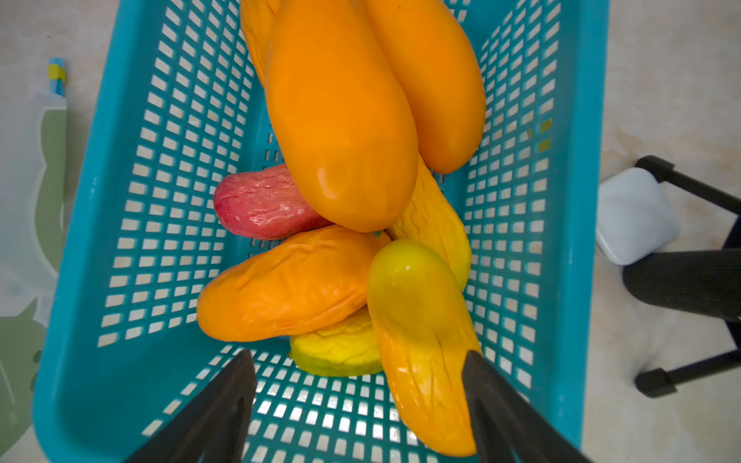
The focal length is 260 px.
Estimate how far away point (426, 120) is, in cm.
17.7
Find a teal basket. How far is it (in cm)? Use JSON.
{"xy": [120, 160], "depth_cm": 14.3}
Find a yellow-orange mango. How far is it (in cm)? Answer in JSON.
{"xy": [420, 321], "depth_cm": 12.6}
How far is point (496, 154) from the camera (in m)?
0.185
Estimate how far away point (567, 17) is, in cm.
14.0
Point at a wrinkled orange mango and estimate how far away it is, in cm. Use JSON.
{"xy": [288, 284], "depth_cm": 15.6}
